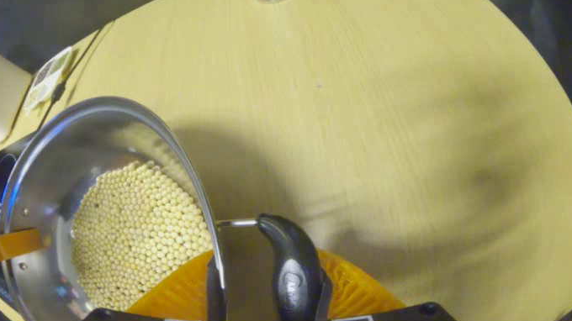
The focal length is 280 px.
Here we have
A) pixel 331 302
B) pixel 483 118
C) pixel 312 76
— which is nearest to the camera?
pixel 331 302

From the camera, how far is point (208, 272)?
0.11m

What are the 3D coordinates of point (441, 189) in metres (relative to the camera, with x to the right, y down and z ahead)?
(0.123, 0.028, 0.188)

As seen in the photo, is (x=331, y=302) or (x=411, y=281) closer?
(x=331, y=302)

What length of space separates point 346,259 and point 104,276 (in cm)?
21.1

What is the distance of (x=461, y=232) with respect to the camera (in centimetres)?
17.2

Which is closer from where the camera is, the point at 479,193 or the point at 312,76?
the point at 479,193

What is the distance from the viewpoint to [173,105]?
0.931 feet

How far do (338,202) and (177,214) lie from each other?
0.413 ft

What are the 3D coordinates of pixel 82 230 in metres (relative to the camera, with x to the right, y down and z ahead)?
(-0.199, 0.086, 0.207)

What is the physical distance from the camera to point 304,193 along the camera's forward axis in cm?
21.5

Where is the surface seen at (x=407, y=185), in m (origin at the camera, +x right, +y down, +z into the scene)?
(0.095, 0.023, 0.196)

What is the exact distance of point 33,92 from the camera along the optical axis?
1.303 feet

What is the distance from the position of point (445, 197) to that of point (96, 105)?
0.928 ft

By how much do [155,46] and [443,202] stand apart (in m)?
0.42

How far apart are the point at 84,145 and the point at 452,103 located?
1.112 ft

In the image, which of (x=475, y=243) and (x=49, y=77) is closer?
(x=475, y=243)

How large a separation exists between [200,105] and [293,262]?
22.3 centimetres

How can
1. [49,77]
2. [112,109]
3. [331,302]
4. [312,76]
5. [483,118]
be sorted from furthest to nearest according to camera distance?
1. [49,77]
2. [312,76]
3. [483,118]
4. [112,109]
5. [331,302]

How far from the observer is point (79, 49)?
42.8 centimetres

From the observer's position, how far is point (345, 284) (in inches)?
3.97

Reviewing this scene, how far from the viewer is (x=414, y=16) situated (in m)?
0.25

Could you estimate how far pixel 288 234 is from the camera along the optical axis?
0.373 ft
